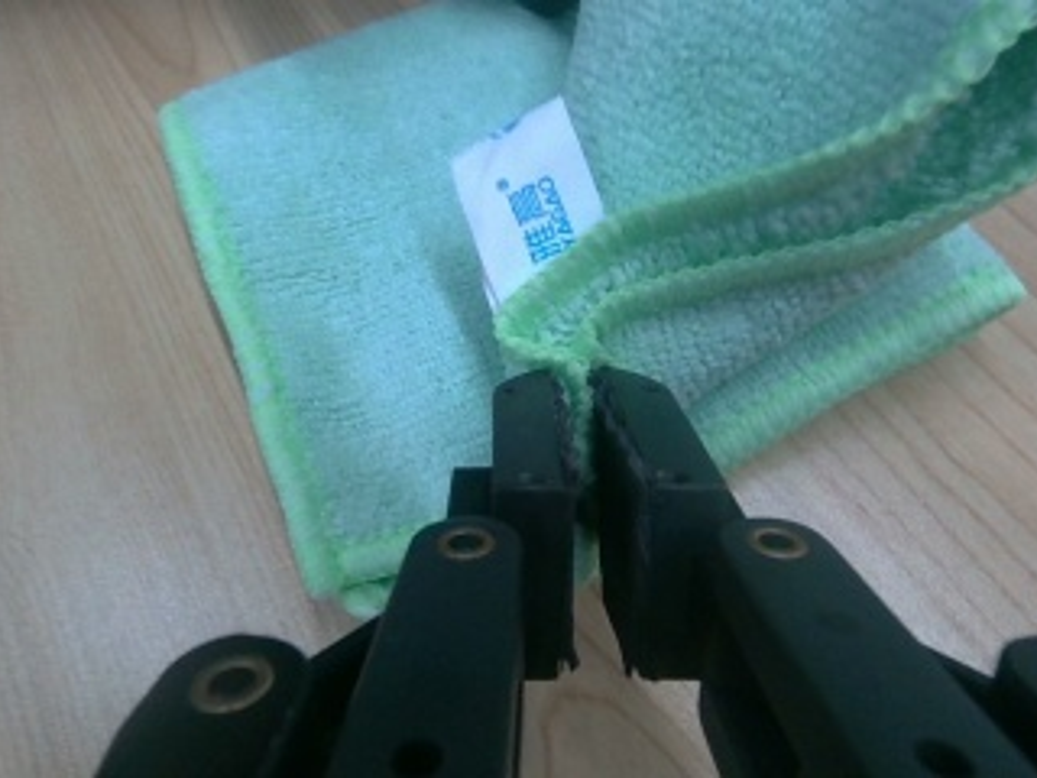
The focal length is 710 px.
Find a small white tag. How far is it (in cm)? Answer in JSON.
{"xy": [523, 176], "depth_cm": 11.9}
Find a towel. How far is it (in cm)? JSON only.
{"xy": [805, 134], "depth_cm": 9.6}
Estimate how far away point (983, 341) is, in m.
0.13
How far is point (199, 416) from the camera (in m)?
0.14
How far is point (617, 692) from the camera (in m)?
0.11
